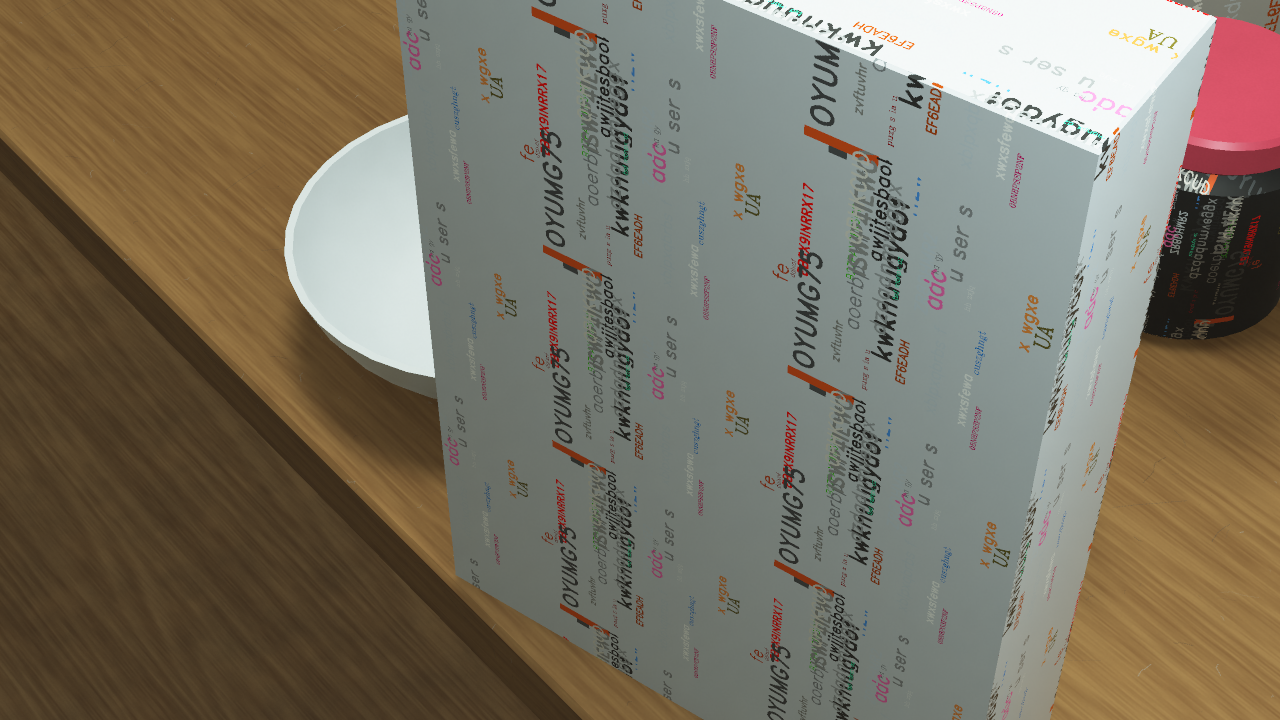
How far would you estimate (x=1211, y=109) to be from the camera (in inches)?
29.11

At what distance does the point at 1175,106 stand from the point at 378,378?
386 mm

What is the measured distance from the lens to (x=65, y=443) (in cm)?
197.2

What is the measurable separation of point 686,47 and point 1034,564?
0.168 meters

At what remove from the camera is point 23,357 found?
80.80 inches

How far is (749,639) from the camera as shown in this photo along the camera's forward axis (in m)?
0.630

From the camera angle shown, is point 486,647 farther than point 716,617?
Yes

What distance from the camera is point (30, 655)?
180.0 cm

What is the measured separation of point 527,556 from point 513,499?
0.026 metres

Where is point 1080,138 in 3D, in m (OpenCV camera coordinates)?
(0.092, -0.046, 0.439)

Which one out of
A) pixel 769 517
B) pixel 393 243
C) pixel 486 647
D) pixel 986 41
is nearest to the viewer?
pixel 986 41

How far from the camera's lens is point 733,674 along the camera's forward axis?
647mm

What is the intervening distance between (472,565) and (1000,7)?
1.017 feet

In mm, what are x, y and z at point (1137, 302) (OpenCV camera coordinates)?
(124, -14, 521)

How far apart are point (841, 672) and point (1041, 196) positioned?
0.671 feet

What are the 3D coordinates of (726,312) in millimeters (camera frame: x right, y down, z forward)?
(22, -12, 542)

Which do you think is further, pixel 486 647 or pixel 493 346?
pixel 486 647

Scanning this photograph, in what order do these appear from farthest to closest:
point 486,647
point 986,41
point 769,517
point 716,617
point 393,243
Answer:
point 393,243 → point 486,647 → point 716,617 → point 769,517 → point 986,41

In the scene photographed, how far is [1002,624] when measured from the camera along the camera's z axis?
0.551 meters

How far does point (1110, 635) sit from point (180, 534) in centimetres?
132.7

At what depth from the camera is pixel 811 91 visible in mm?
475

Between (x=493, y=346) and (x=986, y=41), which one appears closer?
(x=986, y=41)

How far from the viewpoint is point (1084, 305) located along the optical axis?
479 millimetres
